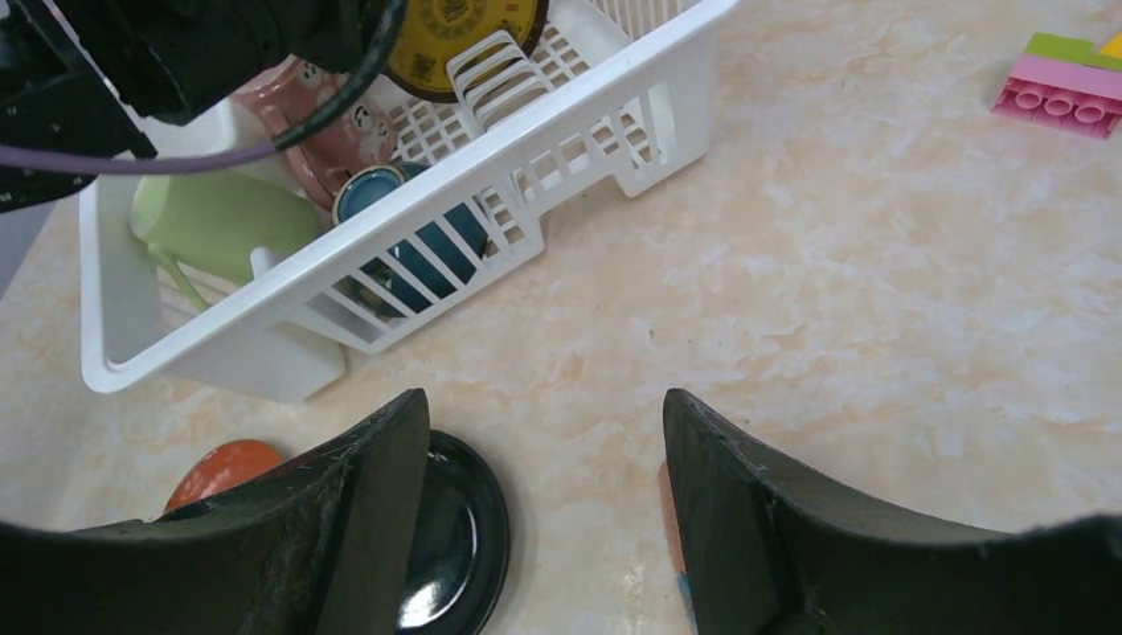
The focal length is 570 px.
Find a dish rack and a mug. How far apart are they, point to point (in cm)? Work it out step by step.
Dish rack: at (613, 78), depth ≈ 29.1 cm
Mug: at (212, 214), depth ≈ 39.1 cm
Offset across the image ≈ 27.2 cm
Depth offset = 39.1 - 29.1 = 10.0 cm
Straight-line distance = sqrt(offset across the image^2 + depth offset^2) = sqrt(27.2^2 + 10.0^2) = 29.0 cm
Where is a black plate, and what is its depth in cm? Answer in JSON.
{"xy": [461, 535], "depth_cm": 35.2}
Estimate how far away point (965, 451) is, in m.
0.303
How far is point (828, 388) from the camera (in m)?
0.337
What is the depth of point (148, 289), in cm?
37.4
